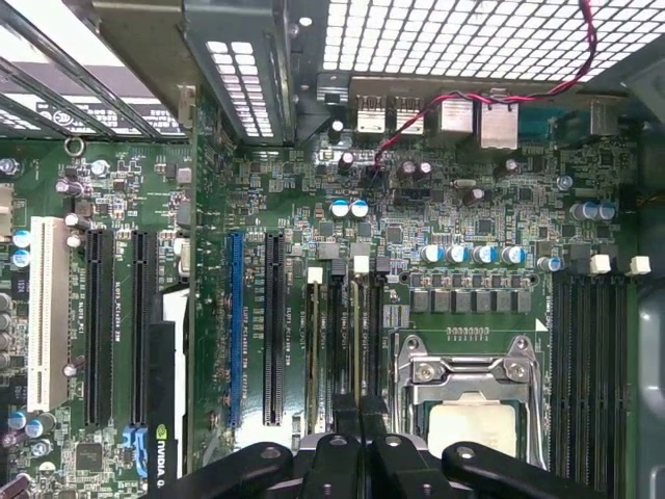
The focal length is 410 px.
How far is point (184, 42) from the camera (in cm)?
10.4
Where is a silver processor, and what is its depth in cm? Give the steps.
Position in the image: (473, 420)
Edge pixels: (429, 424), (515, 424)
Size in the image = 515 - 429 = 86 px
Real size ≈ 4.3 cm
Distance from the camera = focal length × real size / size in the image = 410 × 4.3 / 86 = 20.5 cm
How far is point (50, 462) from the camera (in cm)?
19.2
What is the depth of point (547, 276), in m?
0.21
